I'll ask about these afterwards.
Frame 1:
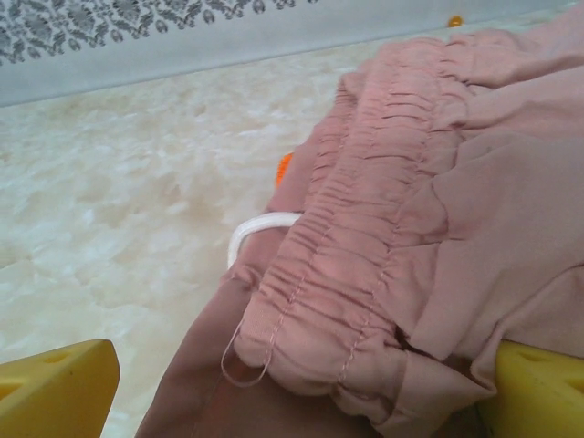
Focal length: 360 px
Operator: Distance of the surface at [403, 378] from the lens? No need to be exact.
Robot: 8 centimeters
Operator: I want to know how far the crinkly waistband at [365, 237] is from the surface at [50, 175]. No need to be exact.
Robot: 35 centimeters
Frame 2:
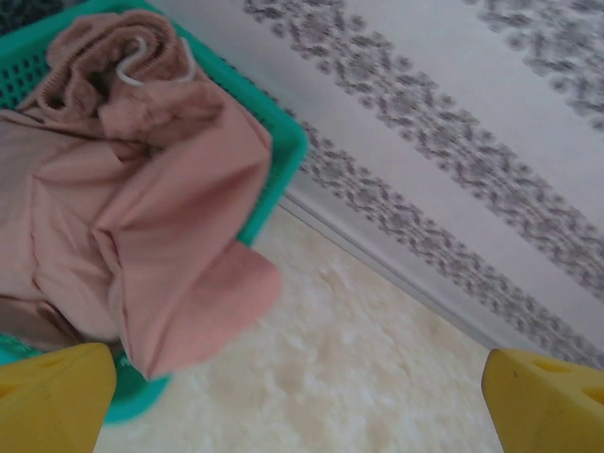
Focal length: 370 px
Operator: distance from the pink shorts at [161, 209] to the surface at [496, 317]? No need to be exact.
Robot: 56 centimeters
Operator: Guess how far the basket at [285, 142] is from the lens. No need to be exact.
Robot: 43 centimeters
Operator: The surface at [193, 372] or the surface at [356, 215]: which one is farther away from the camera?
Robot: the surface at [356, 215]
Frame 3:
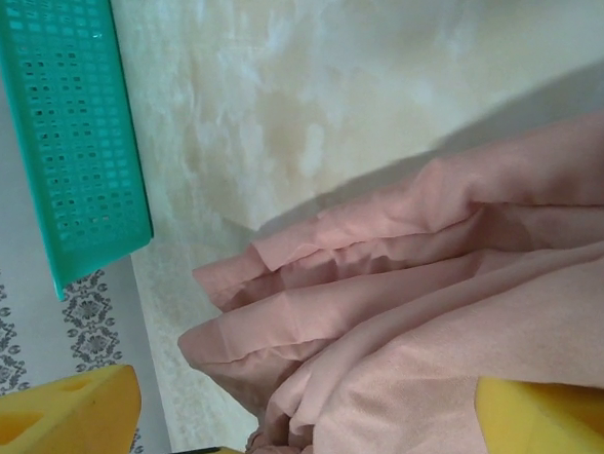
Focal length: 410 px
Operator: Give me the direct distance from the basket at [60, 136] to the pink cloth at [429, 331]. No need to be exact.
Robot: 40 centimeters
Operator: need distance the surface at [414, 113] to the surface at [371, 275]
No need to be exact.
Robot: 6 centimeters
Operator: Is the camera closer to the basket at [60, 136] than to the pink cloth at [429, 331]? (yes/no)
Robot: no
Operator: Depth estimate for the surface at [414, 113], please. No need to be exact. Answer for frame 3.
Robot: 13 centimeters
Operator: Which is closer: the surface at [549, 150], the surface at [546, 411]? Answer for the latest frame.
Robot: the surface at [546, 411]
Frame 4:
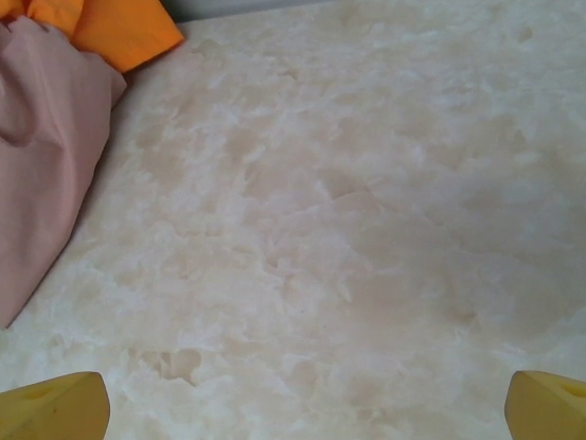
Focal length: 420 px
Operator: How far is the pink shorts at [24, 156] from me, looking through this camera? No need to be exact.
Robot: 43 centimeters
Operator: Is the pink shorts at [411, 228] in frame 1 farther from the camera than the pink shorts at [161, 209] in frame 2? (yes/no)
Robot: no
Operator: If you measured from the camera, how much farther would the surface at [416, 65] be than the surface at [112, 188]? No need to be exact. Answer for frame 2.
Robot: 7 centimeters
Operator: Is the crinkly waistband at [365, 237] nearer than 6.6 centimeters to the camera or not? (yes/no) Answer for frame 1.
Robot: no
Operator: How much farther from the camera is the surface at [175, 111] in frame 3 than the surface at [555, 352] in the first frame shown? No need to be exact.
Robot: 24 centimeters
